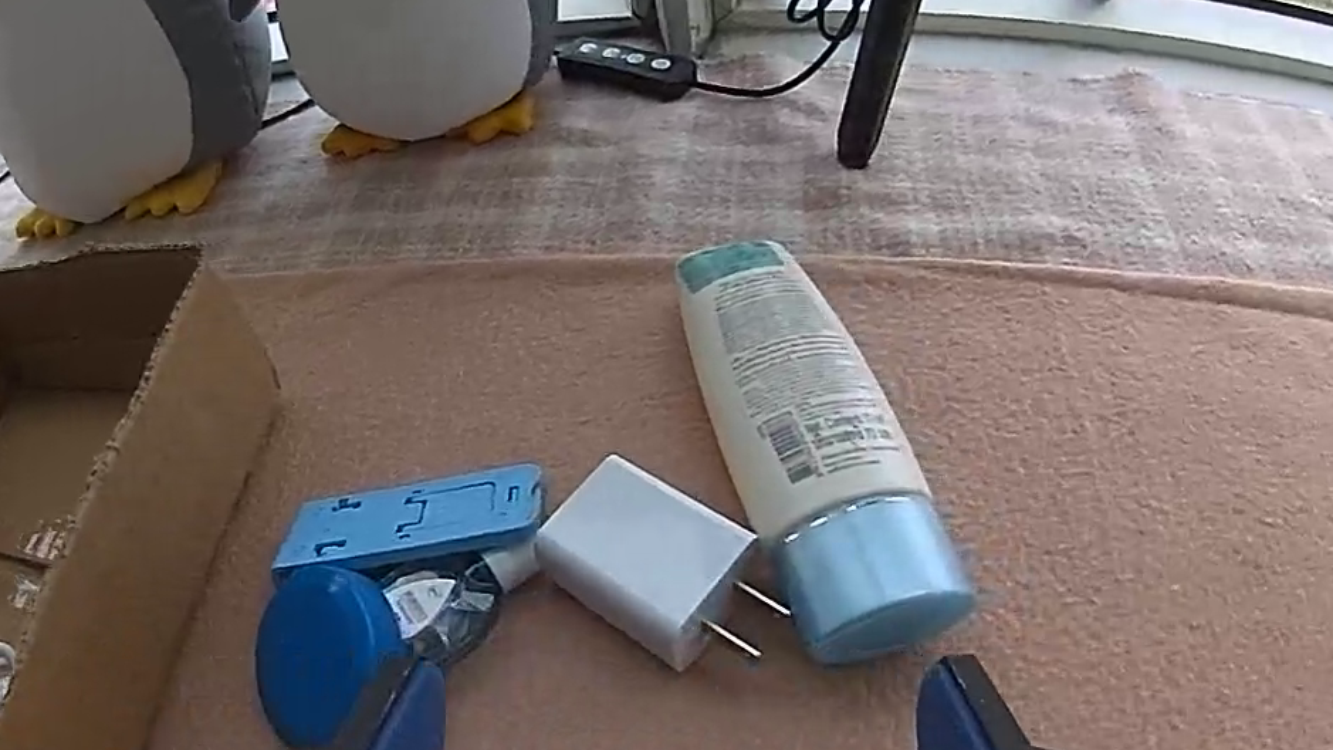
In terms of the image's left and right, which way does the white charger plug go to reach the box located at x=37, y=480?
left
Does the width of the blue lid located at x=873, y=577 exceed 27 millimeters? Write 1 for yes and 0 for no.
1
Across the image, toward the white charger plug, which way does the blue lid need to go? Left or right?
left
